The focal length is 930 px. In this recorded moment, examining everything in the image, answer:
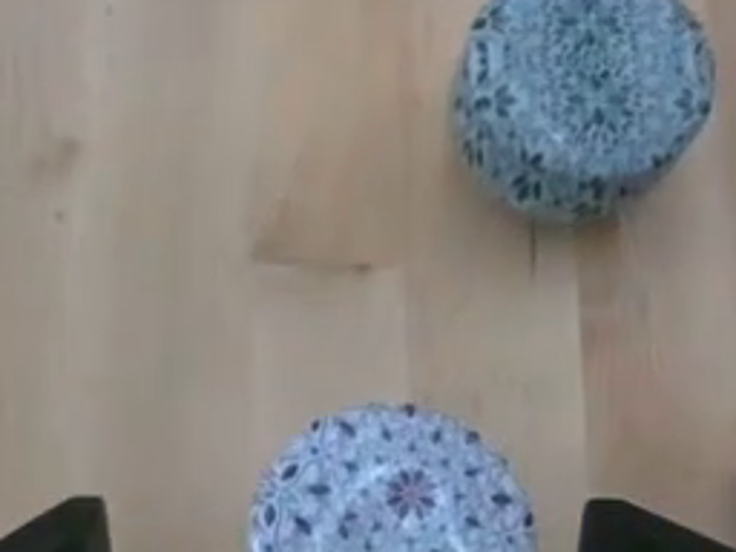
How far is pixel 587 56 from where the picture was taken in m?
0.243

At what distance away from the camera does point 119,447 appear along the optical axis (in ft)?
0.776

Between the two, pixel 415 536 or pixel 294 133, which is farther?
pixel 294 133

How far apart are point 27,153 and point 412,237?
11.3cm

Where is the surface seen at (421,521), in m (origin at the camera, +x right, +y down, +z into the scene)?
(0.011, 0.052, 0.196)

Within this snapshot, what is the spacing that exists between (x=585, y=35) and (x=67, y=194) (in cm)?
14.4

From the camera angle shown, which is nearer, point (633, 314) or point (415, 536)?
point (415, 536)

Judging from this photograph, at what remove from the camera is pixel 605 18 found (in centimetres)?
24.8

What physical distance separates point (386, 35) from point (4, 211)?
0.407ft

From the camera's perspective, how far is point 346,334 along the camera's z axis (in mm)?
254

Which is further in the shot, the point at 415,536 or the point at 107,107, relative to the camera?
the point at 107,107

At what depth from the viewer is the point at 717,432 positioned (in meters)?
0.254

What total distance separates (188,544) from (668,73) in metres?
0.167

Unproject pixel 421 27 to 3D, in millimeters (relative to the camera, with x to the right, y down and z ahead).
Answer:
(15, -73, 291)

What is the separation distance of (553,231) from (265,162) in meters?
0.083

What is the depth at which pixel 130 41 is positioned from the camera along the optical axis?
28.1 cm

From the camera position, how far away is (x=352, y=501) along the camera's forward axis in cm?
19.6

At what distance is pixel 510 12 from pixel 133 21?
112mm

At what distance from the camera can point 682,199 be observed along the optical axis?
0.911ft

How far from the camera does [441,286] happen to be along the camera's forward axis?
10.31 inches

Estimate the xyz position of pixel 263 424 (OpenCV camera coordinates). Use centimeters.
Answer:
(-2.8, 3.9, 24.3)
